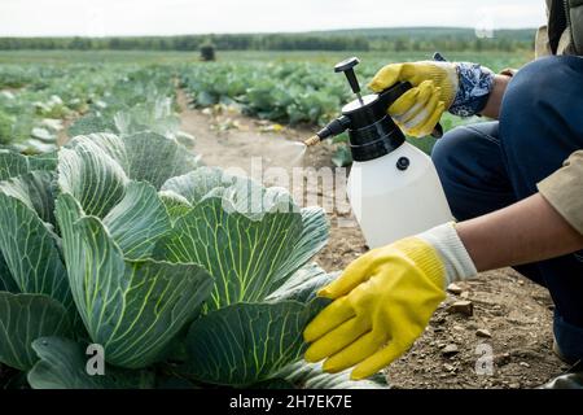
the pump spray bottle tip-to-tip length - 0.26 metres
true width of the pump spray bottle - 0.15 metres
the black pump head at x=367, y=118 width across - 0.14 metres
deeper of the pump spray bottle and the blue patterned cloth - The blue patterned cloth
